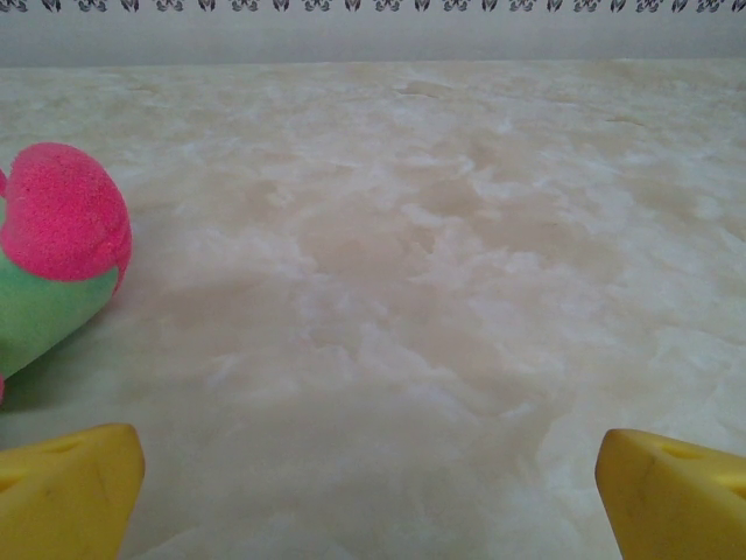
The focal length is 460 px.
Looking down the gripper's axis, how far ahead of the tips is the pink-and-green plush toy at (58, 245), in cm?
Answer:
6.8 cm
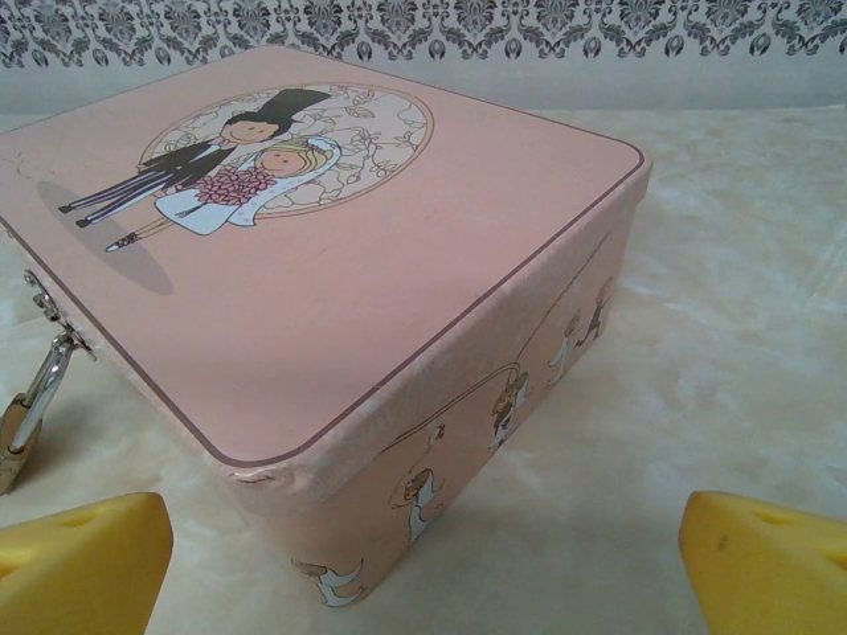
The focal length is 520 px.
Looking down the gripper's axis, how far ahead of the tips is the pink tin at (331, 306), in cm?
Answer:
5.8 cm
